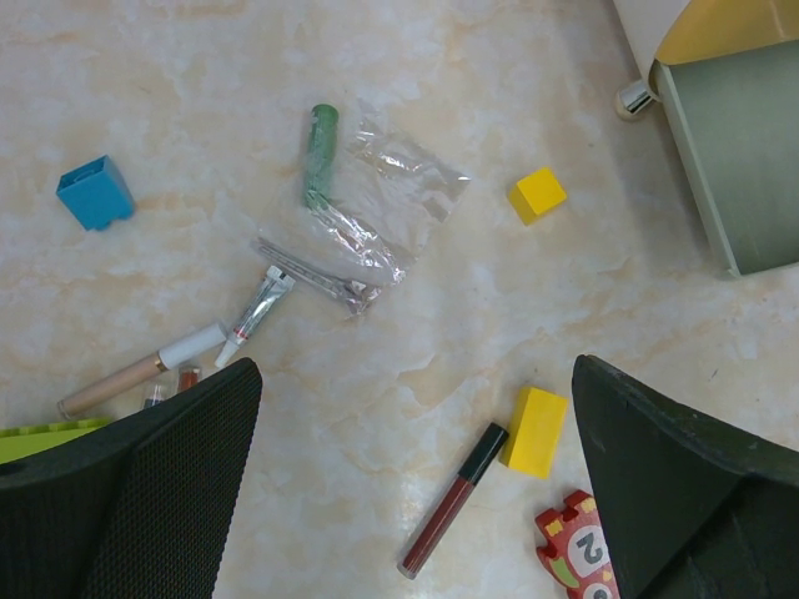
Query: From the wrist camera, does the blue block show up left or right of the gripper? Format: JSON
Result: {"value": "left"}
Query: So is the green tube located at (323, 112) left of the fingers, or right of them? Format: JSON
Result: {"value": "left"}
Query: remaining TCP advance to the blue block in inches? Round it. Format: JSON
Result: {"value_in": 7}
